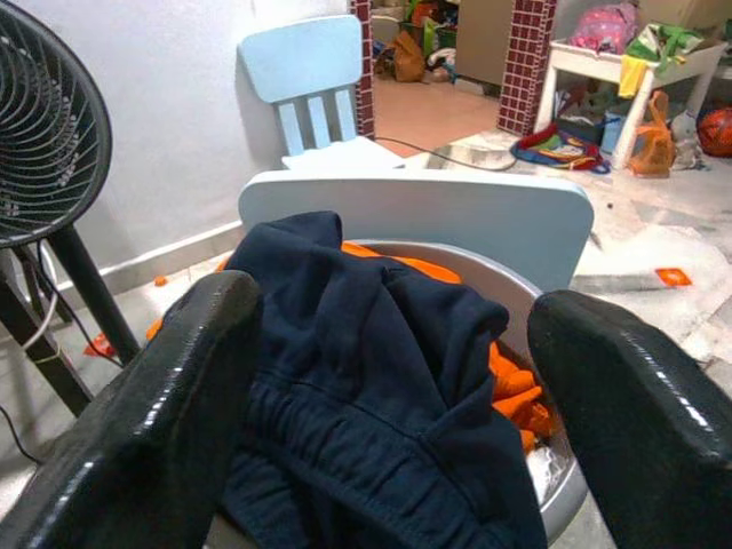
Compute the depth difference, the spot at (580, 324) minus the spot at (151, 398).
around 0.023 m

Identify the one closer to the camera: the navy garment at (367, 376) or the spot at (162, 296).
the navy garment at (367, 376)

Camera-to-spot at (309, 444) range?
around 0.220 m

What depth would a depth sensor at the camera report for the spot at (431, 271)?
around 0.453 m

